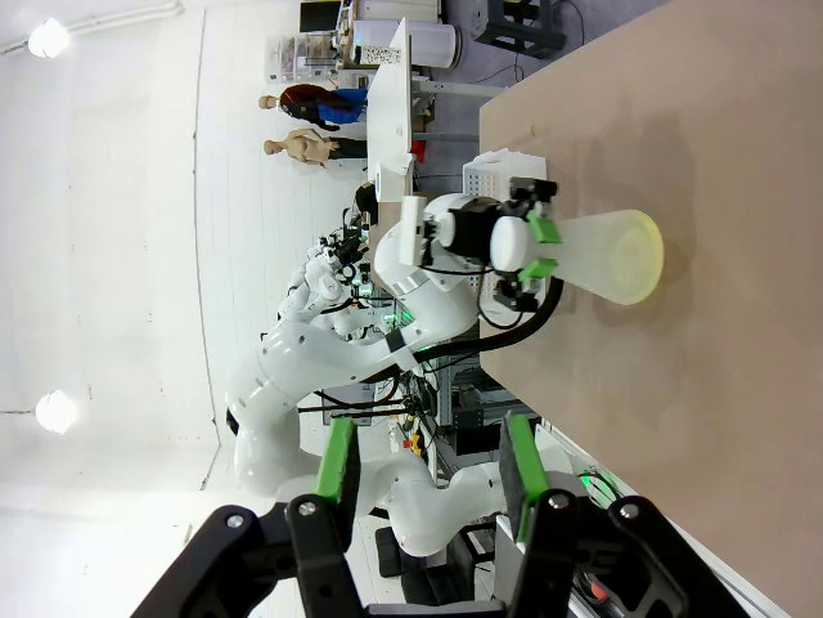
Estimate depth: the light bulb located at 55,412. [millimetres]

2469 millimeters

